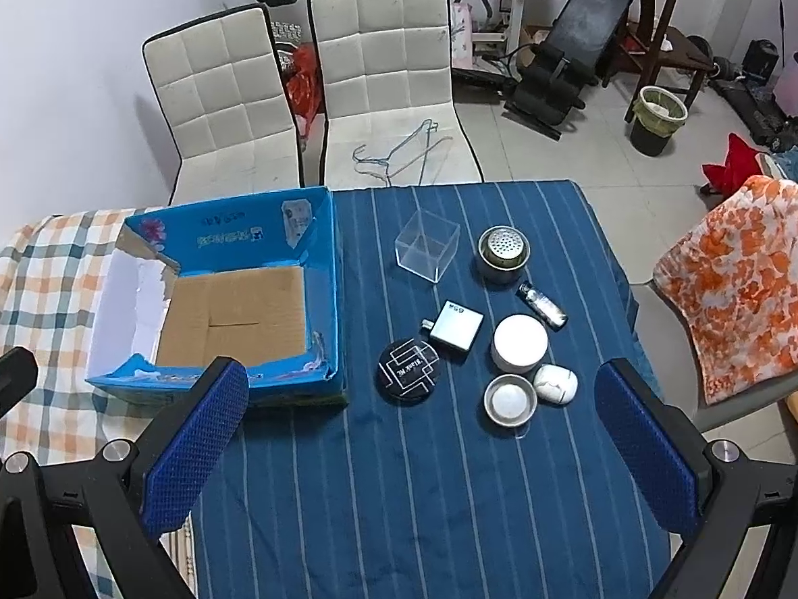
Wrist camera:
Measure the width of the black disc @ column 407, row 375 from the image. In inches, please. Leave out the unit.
2.9
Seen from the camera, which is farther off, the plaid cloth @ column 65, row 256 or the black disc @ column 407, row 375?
plaid cloth
